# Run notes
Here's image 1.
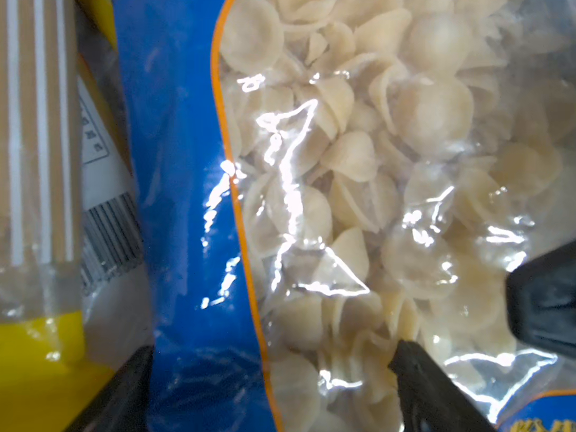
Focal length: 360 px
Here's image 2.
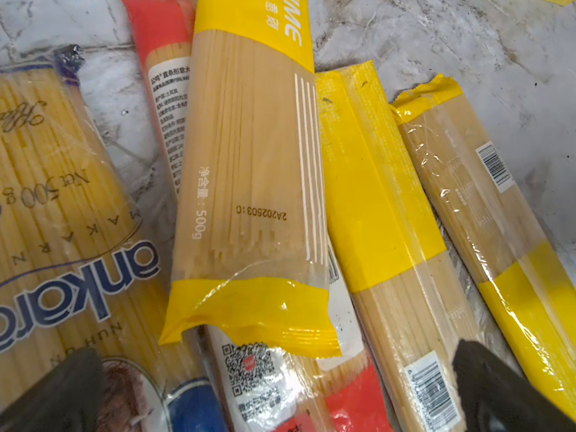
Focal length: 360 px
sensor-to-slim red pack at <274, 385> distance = 17.8 cm
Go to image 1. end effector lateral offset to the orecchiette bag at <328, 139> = right: 1.3 cm
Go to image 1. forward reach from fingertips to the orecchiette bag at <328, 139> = 2.4 cm
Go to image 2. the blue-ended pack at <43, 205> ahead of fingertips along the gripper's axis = 7.5 cm
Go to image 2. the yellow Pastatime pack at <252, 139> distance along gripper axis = 11.0 cm
